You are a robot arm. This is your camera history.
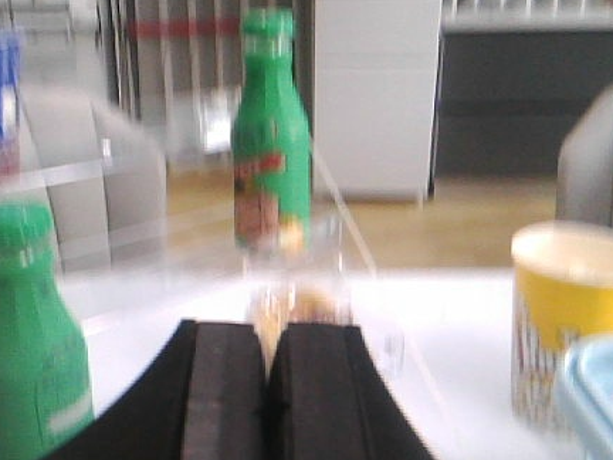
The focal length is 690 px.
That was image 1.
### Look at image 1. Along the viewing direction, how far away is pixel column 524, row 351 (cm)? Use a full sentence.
The photo places pixel column 524, row 351 at a depth of 66.6 cm.

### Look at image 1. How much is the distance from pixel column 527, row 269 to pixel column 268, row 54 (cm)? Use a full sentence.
Measured point to point, pixel column 527, row 269 and pixel column 268, row 54 are 29.7 cm apart.

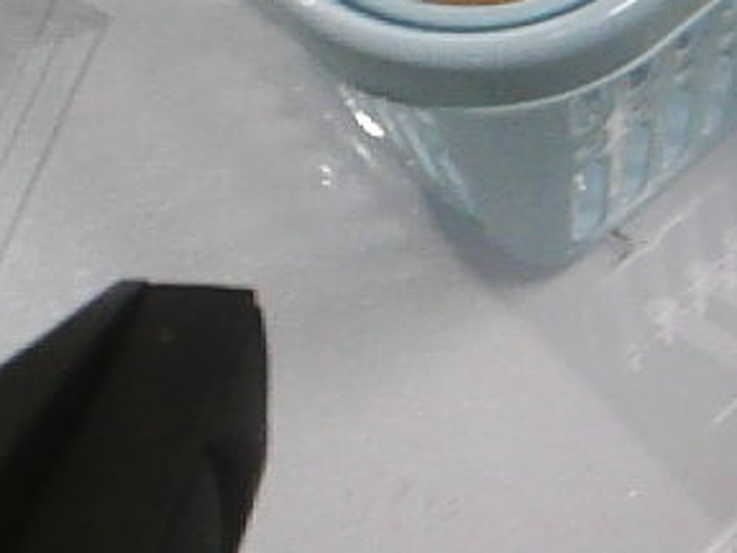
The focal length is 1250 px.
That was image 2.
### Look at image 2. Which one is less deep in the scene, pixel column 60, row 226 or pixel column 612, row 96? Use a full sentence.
Pixel column 60, row 226 and pixel column 612, row 96 differ in depth, and the closer of them is pixel column 612, row 96.

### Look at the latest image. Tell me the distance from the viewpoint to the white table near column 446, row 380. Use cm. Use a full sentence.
The white table near column 446, row 380 has a depth from the camera of 42.4 cm.

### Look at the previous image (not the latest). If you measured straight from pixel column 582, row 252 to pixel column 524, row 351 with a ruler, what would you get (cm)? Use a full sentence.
A straight line from pixel column 582, row 252 to pixel column 524, row 351 would be 10.9 cm long.

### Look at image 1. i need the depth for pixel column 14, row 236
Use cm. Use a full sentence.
The depth of pixel column 14, row 236 is 36.3 cm.

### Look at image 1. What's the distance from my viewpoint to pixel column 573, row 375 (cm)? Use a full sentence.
From where the picture was taken, pixel column 573, row 375 is about 44.6 cm away.

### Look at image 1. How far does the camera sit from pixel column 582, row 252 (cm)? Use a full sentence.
The photo places pixel column 582, row 252 at a depth of 67.5 cm.

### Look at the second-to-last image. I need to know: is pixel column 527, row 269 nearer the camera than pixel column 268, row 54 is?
no

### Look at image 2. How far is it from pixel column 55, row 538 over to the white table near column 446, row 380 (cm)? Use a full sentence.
Pixel column 55, row 538 and the white table near column 446, row 380 sit about 34.0 cm from each other.

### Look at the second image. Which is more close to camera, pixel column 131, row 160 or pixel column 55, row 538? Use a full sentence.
Between pixel column 131, row 160 and pixel column 55, row 538, the one more in the foreground is pixel column 55, row 538.

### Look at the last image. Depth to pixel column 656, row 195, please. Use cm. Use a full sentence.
The range from the camera to pixel column 656, row 195 is 42.9 cm.

